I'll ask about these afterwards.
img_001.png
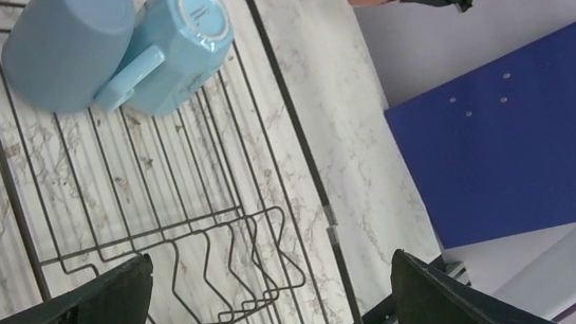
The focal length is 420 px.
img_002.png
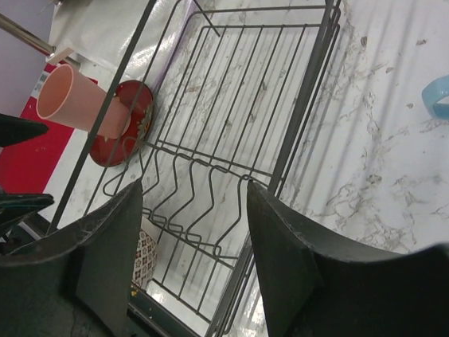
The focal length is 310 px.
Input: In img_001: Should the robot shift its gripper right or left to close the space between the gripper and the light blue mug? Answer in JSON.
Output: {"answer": "left"}
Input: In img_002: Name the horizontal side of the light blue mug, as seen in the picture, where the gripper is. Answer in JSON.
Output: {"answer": "left"}
